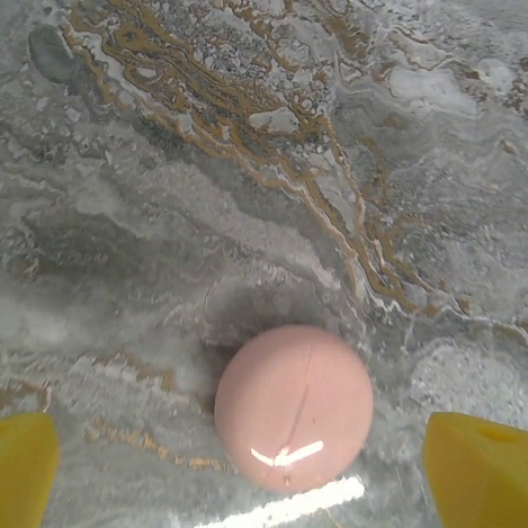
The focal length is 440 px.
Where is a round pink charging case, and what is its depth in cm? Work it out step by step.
Location: (293, 409)
Opposite edges: (259, 336), (331, 480)
Span in the image = √((331 − 259)² + (480 − 336)²) = 161 px
Actual span ≈ 4.7 cm
Distance = focal length × actual span / span in the image = 440 × 4.7 / 161 = 12.8 cm
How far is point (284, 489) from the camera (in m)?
0.126
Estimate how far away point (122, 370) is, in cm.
13.2
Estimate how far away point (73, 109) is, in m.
0.124
